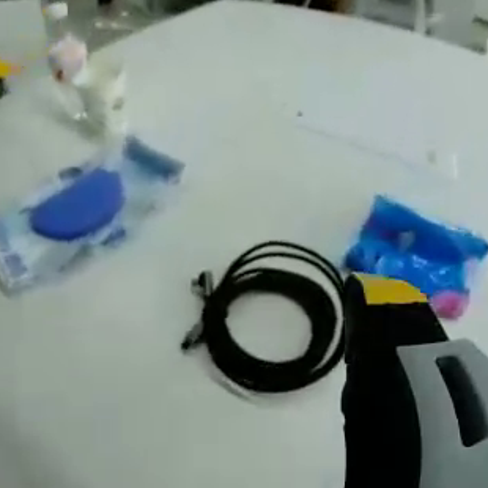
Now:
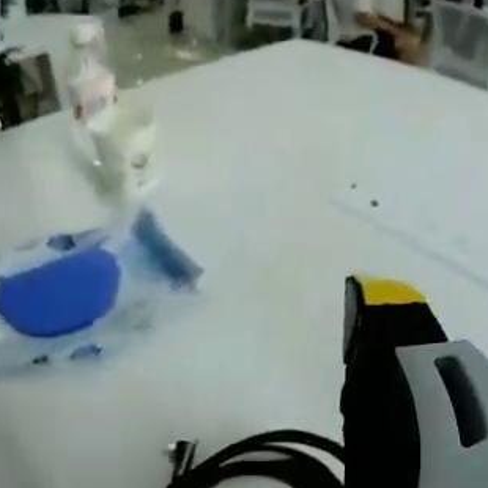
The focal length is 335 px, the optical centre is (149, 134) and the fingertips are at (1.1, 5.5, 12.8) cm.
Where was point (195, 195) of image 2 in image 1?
[163, 125]
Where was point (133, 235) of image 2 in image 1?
[124, 155]
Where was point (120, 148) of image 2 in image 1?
[102, 95]
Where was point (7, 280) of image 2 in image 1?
[36, 208]
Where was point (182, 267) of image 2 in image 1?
[169, 166]
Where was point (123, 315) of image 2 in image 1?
[133, 206]
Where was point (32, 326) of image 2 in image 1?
[68, 230]
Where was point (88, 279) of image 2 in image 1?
[101, 189]
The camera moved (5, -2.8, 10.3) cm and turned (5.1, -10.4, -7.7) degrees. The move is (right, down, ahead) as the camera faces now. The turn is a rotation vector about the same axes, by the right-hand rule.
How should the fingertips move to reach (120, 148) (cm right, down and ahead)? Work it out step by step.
Same point in image 1: (102, 95)
Lens distortion: small
Corrected for the turn = (102, 95) rotated by (-5.1, 10.4, 7.7) degrees = (167, 123)
Disparity in x = 167 − 120 = 47 px
Pixels from centre = 167 − 149 = 18 px
Depth = (focal length × move right − pixels from centre × move ahead) / disparity = (335 × 5 − 18 × 10.3) / 47 = (1675 − 185.4) / 47 = 1489.6 / 47 = 31.7 cm
Right of the camera = (x − centre x) × depth / focal length = (120 − 149) × 31.7 / 335 = -2.7 cm
Down from the camera = (y − centre y) × depth / focal length = (148 − 134) × 31.7 / 335 = 1.3 cm
Offset = (right, down, depth) − fingertips = (-2.7, 1.3, 31.7) − (1.1, 5.5, 12.8) = (-3.8, -4.2, 18.9) cm
Is that point where the fingertips would close? no
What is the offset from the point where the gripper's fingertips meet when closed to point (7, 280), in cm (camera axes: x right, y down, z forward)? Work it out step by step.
Same point in image 1: (36, 208)
Lens distortion: too large to triangulate
Depth by eye ≈ 24.5 cm
Right of the camera ≈ -12.0 cm
Down from the camera ≈ 12.4 cm
Offset = (right, down, depth) − fingertips = (-12.0, 12.4, 24.5) − (1.1, 5.5, 12.8) = (-13.1, 6.9, 11.7) cm
Is that point where the fingertips would close? no
